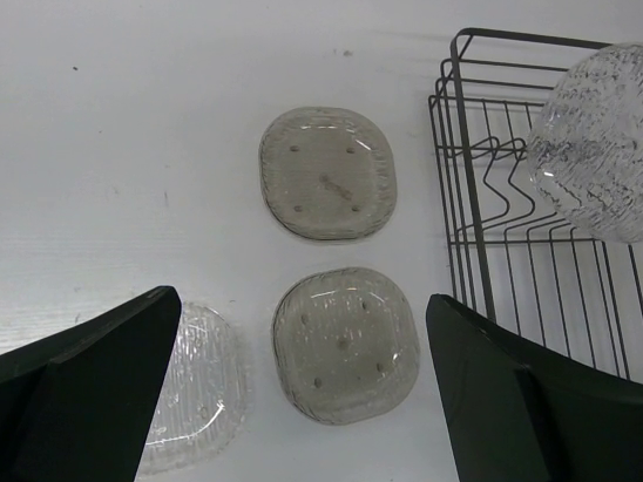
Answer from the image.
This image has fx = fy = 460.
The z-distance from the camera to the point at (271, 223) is 466 mm.
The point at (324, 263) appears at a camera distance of 471 mm.
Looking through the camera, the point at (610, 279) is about 559 mm away.
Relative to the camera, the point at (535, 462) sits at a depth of 75 mm.
